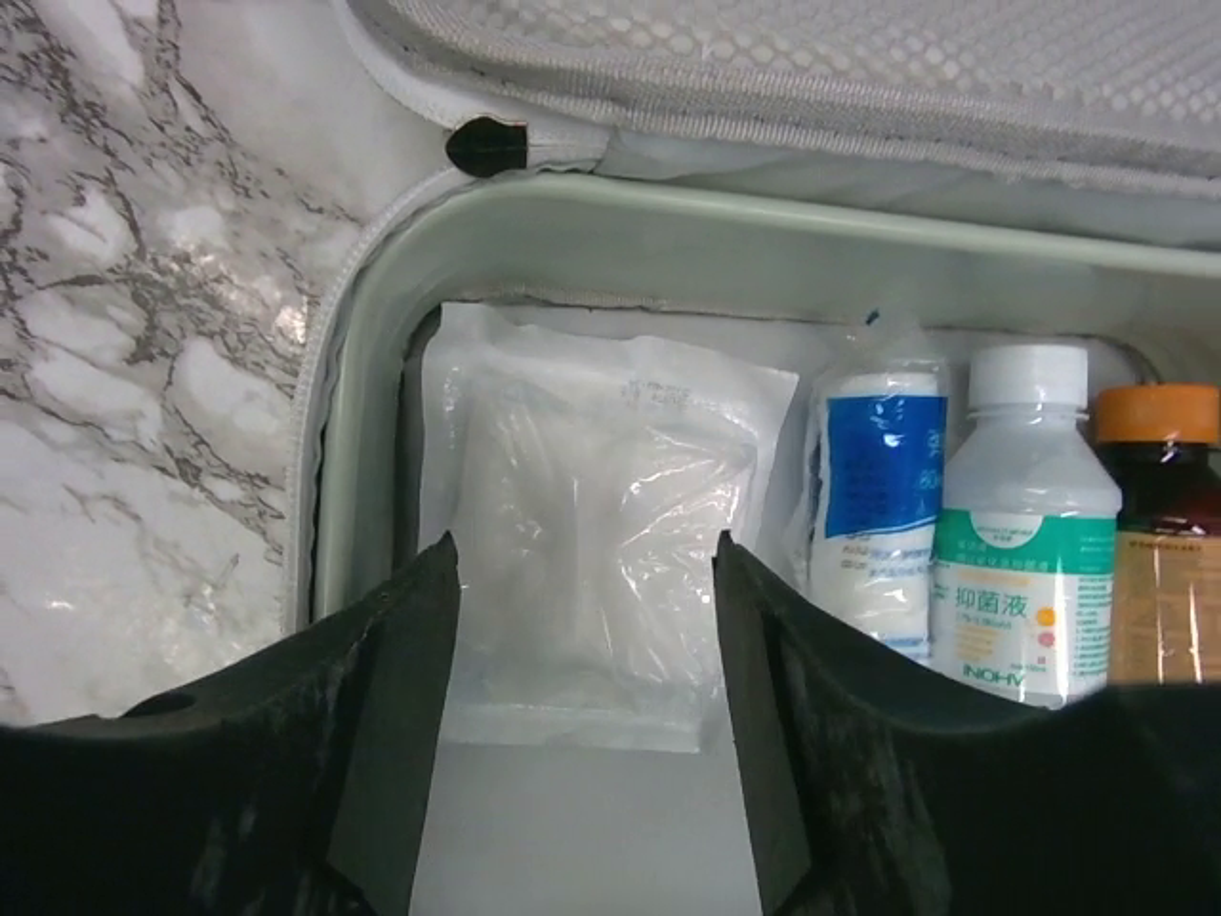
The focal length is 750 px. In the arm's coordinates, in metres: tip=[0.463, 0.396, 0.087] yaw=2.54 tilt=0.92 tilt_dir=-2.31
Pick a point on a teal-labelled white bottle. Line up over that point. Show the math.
Teal-labelled white bottle: pixel (1023, 548)
Going straight down, the gripper lands at: (563, 546)
Error right in the picture ~ 0.114 m
Error up in the picture ~ -0.002 m
Picture right, in the arm's axes = (cos(yaw), sin(yaw)) = (cos(2.54), sin(2.54)) = (-0.824, 0.566)
Picture up, in the arm's axes = (-sin(yaw), cos(yaw)) = (-0.566, -0.824)
Move = error right * picture right + error up * picture up = 0.114 * (-0.824, 0.566) + (-0.002) * (-0.566, -0.824) = (-0.093, 0.066) m
Target = tip + move = (0.463, 0.396) + (-0.093, 0.066) = (0.370, 0.462) m
Length of the move = sqrt((-0.093)**2 + 0.066**2) = 0.114 m
Already lined up (within 0.02 m)? 0.114 >= 0.02, so no
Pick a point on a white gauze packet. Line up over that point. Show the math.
White gauze packet: pixel (592, 466)
Going straight down, the gripper lands at: (563, 546)
Error right in the picture ~ 0.008 m
Error up in the picture ~ 0.020 m
Picture right, in the arm's axes = (cos(yaw), sin(yaw)) = (cos(2.54), sin(2.54)) = (-0.824, 0.566)
Picture up, in the arm's axes = (-sin(yaw), cos(yaw)) = (-0.566, -0.824)
Move = error right * picture right + error up * picture up = 0.008 * (-0.824, 0.566) + 0.020 * (-0.566, -0.824) = (-0.018, -0.012) m
Target = tip + move = (0.463, 0.396) + (-0.018, -0.012) = (0.445, 0.384) m
Length of the move = sqrt((-0.018)**2 + (-0.012)**2) = 0.022 m
Already lined up (within 0.02 m)? 0.022 >= 0.02, so no
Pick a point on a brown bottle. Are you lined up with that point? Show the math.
Brown bottle: pixel (1158, 430)
Going straight down, the gripper lands at: (563, 546)
Error right in the picture ~ 0.164 m
Error up in the picture ~ 0.029 m
Picture right, in the arm's axes = (cos(yaw), sin(yaw)) = (cos(2.54), sin(2.54)) = (-0.824, 0.566)
Picture up, in the arm's axes = (-sin(yaw), cos(yaw)) = (-0.566, -0.824)
Move = error right * picture right + error up * picture up = 0.164 * (-0.824, 0.566) + 0.029 * (-0.566, -0.824) = (-0.152, 0.069) m
Target = tip + move = (0.463, 0.396) + (-0.152, 0.069) = (0.311, 0.465) m
Length of the move = sqrt((-0.152)**2 + 0.069**2) = 0.167 m
Lined up (within 0.02 m)? 0.167 >= 0.02, so no
